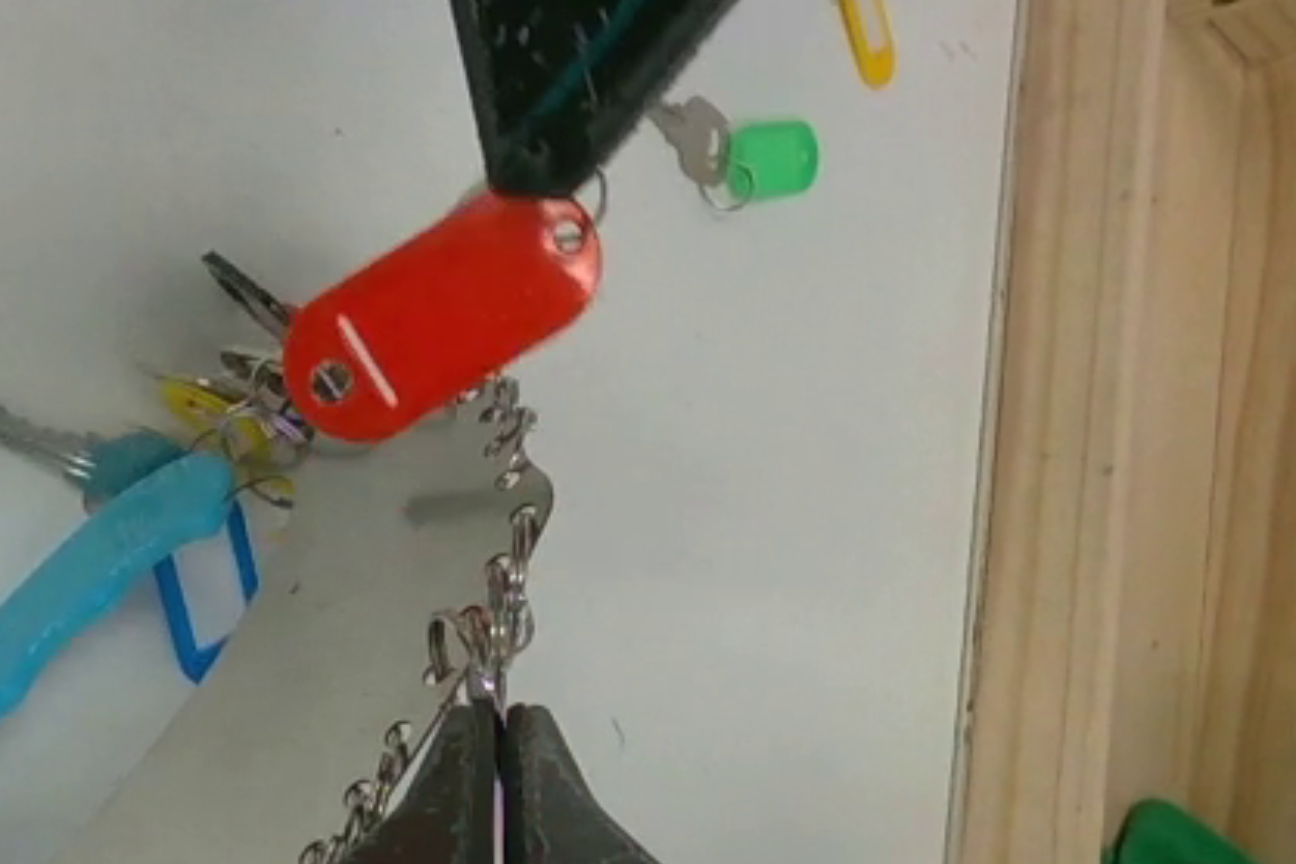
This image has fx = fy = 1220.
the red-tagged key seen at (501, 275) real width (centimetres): 2
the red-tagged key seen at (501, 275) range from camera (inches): 6
